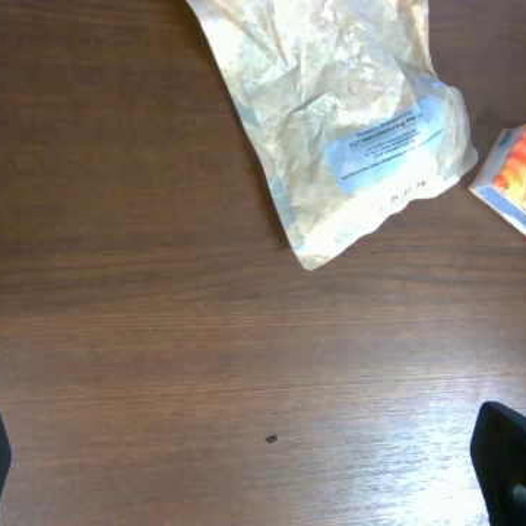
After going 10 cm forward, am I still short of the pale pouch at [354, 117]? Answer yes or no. Yes
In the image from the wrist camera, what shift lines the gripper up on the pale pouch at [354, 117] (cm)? 6.6 cm right, 2.6 cm up
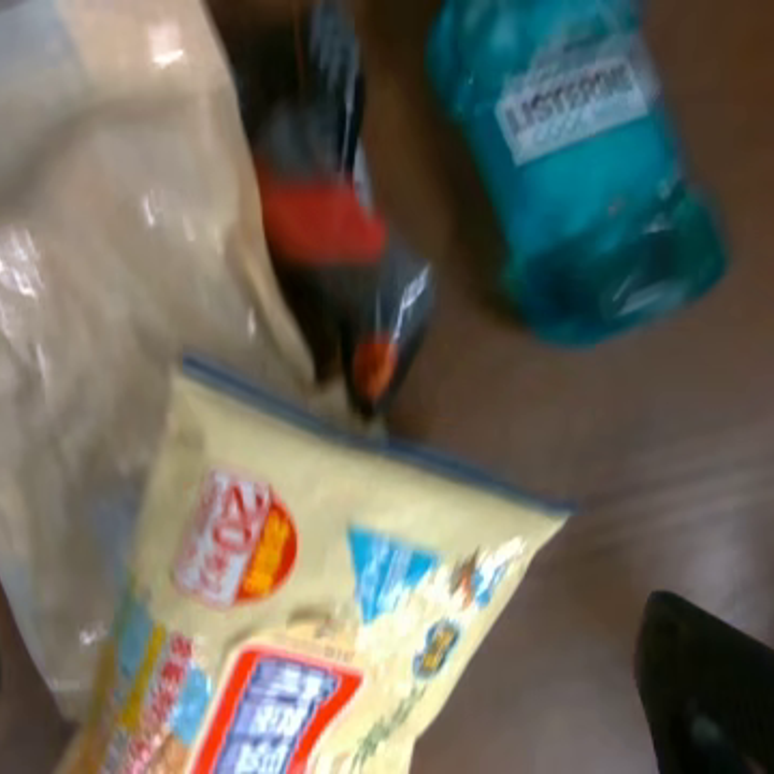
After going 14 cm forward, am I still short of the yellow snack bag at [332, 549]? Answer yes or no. No
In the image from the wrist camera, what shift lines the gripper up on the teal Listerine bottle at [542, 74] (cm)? 7.5 cm right, 6.4 cm up
